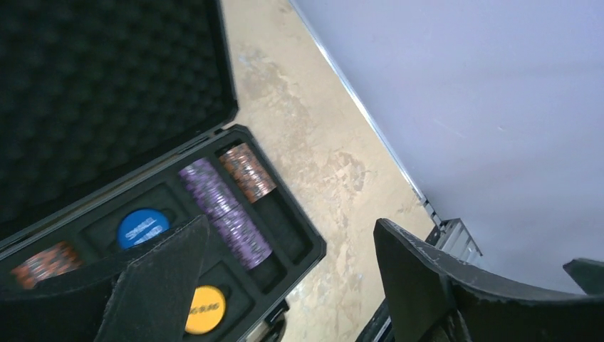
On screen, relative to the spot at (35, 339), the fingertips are higher.
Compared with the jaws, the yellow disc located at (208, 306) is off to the left.
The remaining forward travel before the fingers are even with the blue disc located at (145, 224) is 3.8 in.
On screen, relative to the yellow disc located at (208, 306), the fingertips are higher.
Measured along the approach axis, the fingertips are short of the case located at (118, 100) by 6.4 in.
